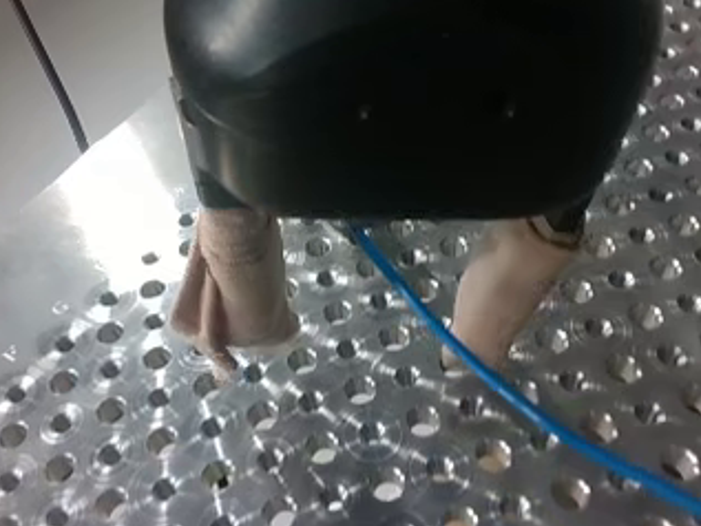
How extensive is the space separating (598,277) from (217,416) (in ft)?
0.397

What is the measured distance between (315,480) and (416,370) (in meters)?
0.043

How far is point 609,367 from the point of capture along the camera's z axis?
187 millimetres

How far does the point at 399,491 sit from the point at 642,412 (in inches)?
2.66

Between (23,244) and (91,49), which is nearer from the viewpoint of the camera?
(23,244)

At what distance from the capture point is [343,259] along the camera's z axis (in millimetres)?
222

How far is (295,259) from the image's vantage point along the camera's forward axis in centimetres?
22.4

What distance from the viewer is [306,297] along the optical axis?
21.4 centimetres

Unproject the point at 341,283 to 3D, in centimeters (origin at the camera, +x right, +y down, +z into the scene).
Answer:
(-0.3, 0.7, 21.5)

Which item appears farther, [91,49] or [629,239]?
[91,49]

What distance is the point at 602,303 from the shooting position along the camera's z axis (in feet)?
0.659

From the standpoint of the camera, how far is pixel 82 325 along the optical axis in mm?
215

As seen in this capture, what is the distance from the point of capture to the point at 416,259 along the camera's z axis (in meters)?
0.219

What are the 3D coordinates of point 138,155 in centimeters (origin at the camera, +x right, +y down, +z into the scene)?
(-8.4, -4.3, 26.8)

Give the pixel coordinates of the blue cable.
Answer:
(527, 409)

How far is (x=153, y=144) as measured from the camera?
27.1 cm

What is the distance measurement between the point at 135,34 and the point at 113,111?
28.8 centimetres
